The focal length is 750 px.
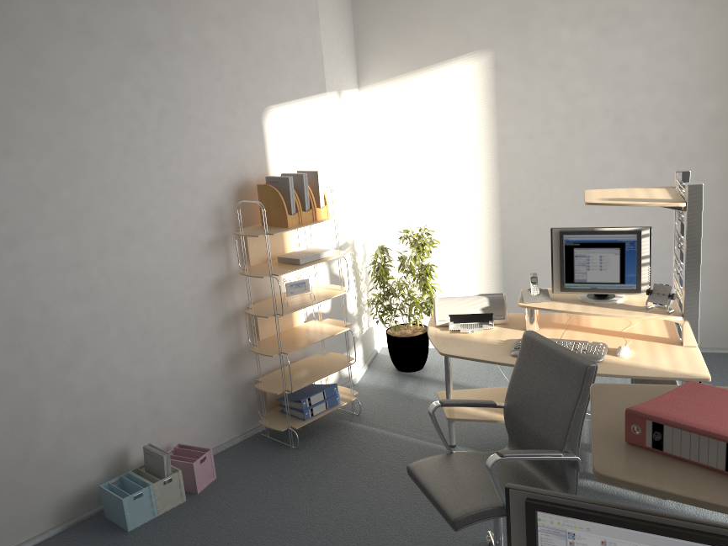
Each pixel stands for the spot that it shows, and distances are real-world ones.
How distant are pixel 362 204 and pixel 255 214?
1.35 metres

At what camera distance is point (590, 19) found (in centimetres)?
529

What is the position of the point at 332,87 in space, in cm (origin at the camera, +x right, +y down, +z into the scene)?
(-22, -129, 522)

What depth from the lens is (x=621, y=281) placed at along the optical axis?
13.4 feet

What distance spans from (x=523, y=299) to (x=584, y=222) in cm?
167

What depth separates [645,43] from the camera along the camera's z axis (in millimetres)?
5238

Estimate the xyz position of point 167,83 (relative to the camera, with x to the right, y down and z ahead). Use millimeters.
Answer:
(-1107, -1068, 4196)

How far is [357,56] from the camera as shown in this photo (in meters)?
5.79

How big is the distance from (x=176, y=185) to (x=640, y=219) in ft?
11.0

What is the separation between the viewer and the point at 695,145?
532 centimetres

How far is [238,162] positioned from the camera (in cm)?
462

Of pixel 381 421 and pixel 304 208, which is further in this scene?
pixel 381 421

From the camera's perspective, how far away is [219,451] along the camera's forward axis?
4709mm

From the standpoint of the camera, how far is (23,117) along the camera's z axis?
362cm

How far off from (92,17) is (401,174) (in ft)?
9.05

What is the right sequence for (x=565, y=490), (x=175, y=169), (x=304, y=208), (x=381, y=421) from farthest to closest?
(x=381, y=421), (x=304, y=208), (x=175, y=169), (x=565, y=490)

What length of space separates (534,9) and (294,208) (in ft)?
7.76

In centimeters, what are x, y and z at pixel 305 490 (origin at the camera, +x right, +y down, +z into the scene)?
(-33, 123, 418)

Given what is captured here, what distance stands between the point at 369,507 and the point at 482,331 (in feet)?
3.86

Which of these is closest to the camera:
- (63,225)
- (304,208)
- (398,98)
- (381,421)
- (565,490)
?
(565,490)

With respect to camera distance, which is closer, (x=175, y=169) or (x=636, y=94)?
(x=175, y=169)

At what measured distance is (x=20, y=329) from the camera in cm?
372

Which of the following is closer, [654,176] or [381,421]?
[381,421]
